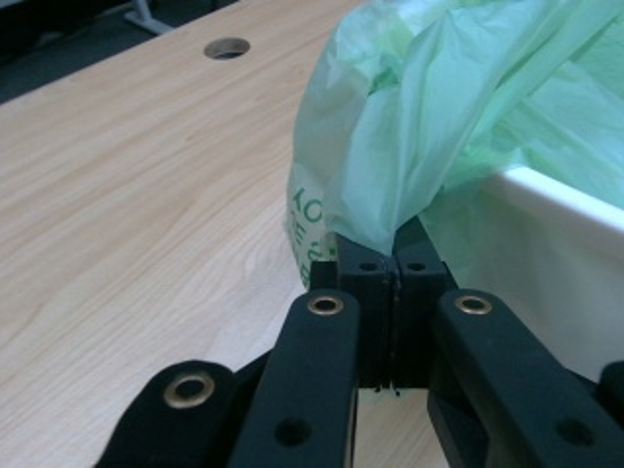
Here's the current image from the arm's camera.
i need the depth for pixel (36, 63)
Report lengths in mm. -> 1800mm
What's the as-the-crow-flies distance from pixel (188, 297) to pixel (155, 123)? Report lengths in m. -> 0.191m
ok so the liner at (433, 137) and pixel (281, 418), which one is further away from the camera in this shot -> The liner at (433, 137)
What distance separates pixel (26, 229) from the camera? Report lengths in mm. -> 306mm
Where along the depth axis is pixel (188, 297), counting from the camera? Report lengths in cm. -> 25.9cm
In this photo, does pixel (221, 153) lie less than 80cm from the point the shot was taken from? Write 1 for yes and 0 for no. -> 1
